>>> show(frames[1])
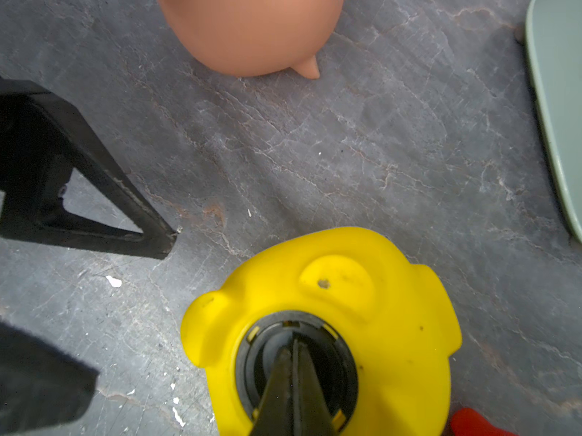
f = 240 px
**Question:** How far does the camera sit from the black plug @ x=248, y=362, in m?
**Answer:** 0.093 metres

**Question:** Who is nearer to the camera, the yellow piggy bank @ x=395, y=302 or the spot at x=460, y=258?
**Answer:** the yellow piggy bank @ x=395, y=302

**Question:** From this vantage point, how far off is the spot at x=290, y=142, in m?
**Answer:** 0.196 metres

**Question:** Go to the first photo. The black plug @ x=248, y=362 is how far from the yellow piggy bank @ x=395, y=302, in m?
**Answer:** 0.059 metres

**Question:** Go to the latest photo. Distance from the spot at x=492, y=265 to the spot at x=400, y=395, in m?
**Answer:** 0.175 metres

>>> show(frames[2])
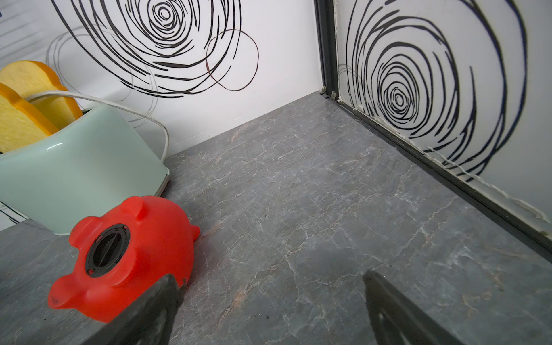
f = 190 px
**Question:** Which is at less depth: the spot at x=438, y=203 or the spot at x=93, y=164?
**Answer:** the spot at x=438, y=203

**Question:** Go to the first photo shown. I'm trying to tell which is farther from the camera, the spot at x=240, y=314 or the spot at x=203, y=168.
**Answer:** the spot at x=203, y=168

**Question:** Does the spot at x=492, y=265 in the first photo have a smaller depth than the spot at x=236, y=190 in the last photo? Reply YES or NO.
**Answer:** YES

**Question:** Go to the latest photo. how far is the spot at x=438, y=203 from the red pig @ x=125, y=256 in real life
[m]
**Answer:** 0.306 metres

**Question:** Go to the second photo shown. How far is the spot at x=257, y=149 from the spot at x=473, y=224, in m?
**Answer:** 0.308 metres

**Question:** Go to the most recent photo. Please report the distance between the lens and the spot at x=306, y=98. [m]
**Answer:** 0.470 metres

